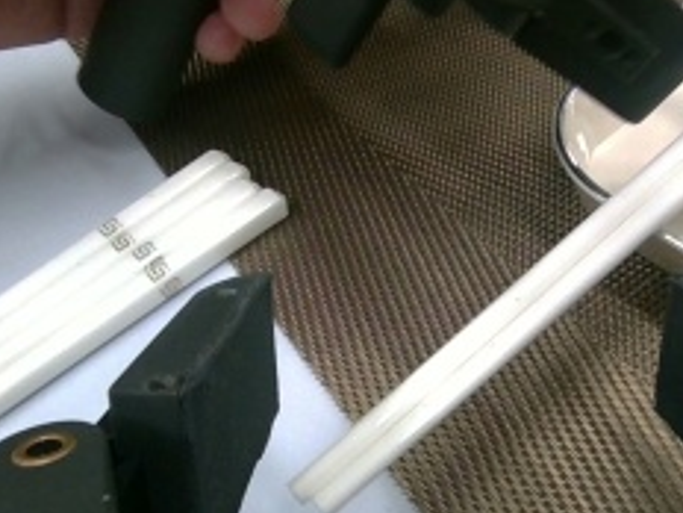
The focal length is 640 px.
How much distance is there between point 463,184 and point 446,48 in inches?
2.30

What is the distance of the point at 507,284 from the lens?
0.459ft

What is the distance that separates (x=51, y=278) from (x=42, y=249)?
0.78 inches

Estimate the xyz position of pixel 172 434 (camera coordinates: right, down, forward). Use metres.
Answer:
(-0.017, 0.019, 0.068)

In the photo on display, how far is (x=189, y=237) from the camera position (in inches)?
6.21

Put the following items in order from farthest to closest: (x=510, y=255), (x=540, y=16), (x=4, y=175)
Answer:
(x=4, y=175), (x=510, y=255), (x=540, y=16)

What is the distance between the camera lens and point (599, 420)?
117 millimetres

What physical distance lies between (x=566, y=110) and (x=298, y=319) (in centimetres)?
7.7

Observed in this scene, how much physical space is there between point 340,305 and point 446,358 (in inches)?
1.80

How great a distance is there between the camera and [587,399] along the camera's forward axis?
0.120 meters

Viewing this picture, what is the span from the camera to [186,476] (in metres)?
0.069

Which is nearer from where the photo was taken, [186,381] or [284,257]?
[186,381]

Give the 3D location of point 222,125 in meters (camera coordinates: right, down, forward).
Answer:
(-0.034, -0.038, 0.194)

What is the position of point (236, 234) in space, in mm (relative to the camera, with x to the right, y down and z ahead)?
(-24, -5, 157)

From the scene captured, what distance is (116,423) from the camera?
0.070 meters

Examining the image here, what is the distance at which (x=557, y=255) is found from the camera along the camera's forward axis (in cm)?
11.1

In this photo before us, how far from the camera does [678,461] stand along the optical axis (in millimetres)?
109

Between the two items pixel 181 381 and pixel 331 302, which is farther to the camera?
pixel 331 302

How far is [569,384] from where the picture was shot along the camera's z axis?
0.401 ft

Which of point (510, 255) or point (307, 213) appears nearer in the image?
point (510, 255)

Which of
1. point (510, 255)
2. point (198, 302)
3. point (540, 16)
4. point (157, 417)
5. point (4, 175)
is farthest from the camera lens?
point (4, 175)

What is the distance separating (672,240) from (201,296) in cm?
8.6

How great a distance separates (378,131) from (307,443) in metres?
0.090
